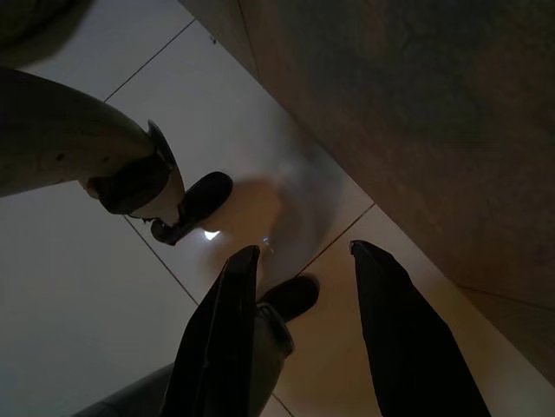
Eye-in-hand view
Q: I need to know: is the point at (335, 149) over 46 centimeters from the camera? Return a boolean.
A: True
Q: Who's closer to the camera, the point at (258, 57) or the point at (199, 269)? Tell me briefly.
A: Should be the point at (258, 57).
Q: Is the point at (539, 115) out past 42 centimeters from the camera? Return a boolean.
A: False
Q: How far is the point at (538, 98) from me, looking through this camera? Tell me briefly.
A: 19.0 centimeters or so.
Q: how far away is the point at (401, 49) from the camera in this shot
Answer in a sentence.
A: It's 25.2 centimeters away.
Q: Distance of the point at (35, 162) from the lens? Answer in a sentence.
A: The camera is 24.0 centimeters from the point at (35, 162).
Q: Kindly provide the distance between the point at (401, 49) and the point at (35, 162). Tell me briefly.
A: Somewhere around 26.6 centimeters.
